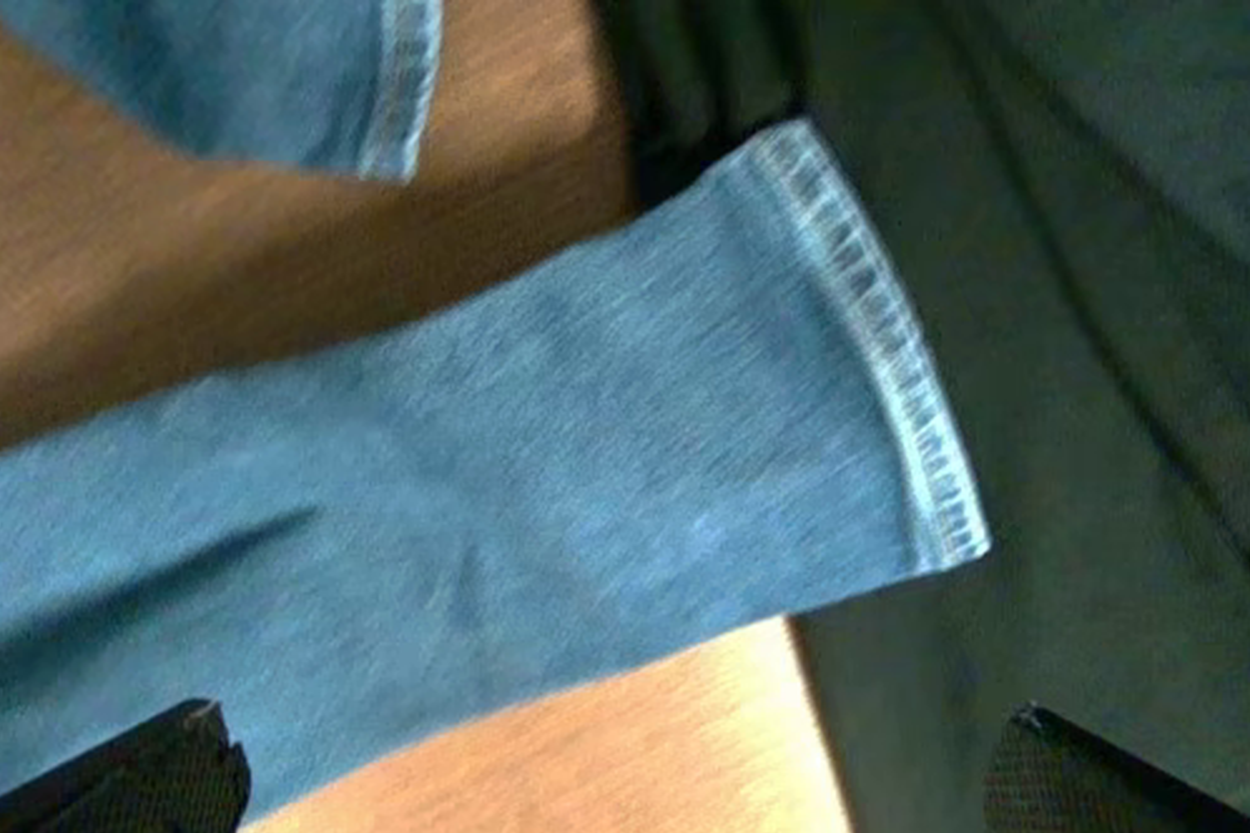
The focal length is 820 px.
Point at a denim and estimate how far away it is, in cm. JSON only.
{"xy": [395, 530], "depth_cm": 25.1}
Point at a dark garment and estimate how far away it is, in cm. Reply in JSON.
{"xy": [1130, 166], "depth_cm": 22.3}
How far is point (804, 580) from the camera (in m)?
0.256
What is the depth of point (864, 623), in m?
0.271
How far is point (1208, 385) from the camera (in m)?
0.242
